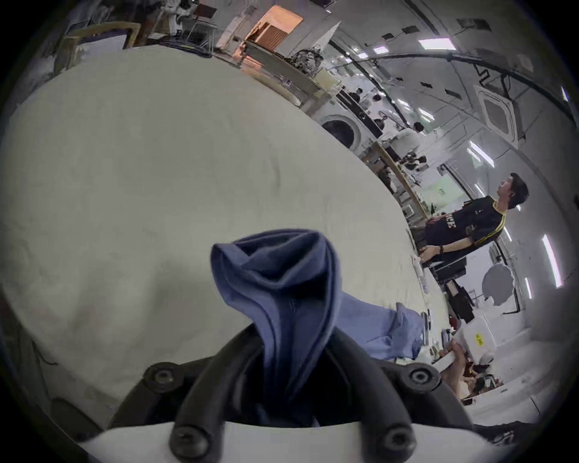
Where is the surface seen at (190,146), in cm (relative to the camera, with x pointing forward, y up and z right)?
(23.0, 14.1, -16.4)

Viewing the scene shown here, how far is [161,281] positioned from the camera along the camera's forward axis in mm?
139

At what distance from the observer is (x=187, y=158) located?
0.22 metres

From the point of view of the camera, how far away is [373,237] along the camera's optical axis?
21.15 inches

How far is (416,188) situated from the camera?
395.9 cm

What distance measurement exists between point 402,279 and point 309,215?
1.624 feet

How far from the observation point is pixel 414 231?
1.09 meters

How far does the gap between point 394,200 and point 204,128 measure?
1.35m

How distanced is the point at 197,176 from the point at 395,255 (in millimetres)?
718

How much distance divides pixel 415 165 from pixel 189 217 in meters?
4.89

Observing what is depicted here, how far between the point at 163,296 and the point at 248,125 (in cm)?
41.0

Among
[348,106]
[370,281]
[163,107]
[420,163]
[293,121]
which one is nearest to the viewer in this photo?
[163,107]

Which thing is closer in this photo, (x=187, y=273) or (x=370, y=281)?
(x=187, y=273)

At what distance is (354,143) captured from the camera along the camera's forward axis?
1.41m

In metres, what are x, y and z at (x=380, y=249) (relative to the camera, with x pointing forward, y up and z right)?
(0.533, -0.061, 0.311)

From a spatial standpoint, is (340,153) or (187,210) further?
(340,153)

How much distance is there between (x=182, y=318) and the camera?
137mm

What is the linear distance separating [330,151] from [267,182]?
0.51 metres

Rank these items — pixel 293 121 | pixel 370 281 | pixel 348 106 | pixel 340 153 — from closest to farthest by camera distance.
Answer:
pixel 370 281
pixel 293 121
pixel 340 153
pixel 348 106

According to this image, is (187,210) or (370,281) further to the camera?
(370,281)

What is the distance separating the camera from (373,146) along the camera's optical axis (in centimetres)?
143.5

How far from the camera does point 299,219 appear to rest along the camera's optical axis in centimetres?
32.9

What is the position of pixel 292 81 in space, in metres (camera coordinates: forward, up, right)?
(1.132, 1.320, 0.023)
